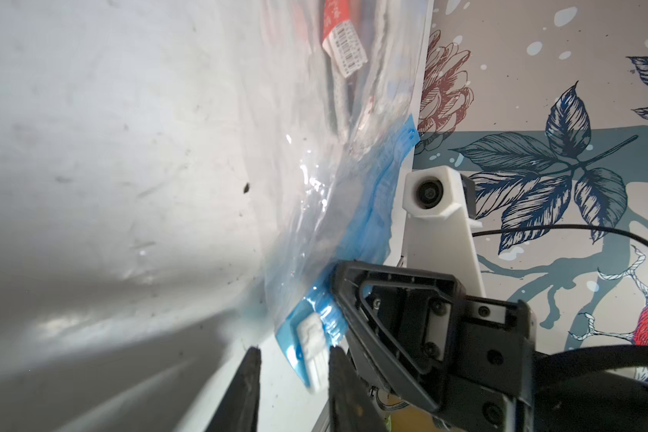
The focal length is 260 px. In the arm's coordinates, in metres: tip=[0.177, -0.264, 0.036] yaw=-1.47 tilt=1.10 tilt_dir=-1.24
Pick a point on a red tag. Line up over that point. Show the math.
Red tag: pixel (333, 2)
Where the gripper would land: (242, 335)
Error right in the picture ≈ 0.067 m
Error up in the picture ≈ 0.132 m
Picture right, in the arm's axes = (cos(yaw), sin(yaw)) = (cos(-1.47), sin(-1.47)) = (0.101, -0.995)
Picture up, in the arm's axes = (-sin(yaw), cos(yaw)) = (0.995, 0.101)
Move = error right × picture right + error up × picture up = 0.067 × (0.101, -0.995) + 0.132 × (0.995, 0.101) = (0.138, -0.053) m
New position = tip + move = (0.177, -0.264) + (0.138, -0.053) = (0.315, -0.317) m
Length of the move = √(0.138² + (-0.053)²) = 0.148 m
Lined up before moving (within 0.02 m)? 0.148 ≥ 0.02, so no
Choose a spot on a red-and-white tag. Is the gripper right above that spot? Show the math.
Red-and-white tag: pixel (338, 44)
Where the gripper would land: (242, 335)
Error right in the picture ≈ 0.075 m
Error up in the picture ≈ 0.117 m
Picture right, in the arm's axes = (cos(yaw), sin(yaw)) = (cos(-1.47), sin(-1.47)) = (0.101, -0.995)
Picture up, in the arm's axes = (-sin(yaw), cos(yaw)) = (0.995, 0.101)
Move = error right × picture right + error up × picture up = 0.075 × (0.101, -0.995) + 0.117 × (0.995, 0.101) = (0.124, -0.063) m
New position = tip + move = (0.177, -0.264) + (0.124, -0.063) = (0.301, -0.327) m
Length of the move = √(0.124² + (-0.063)²) = 0.139 m
Lined up (within 0.02 m)? 0.139 ≥ 0.02, so no
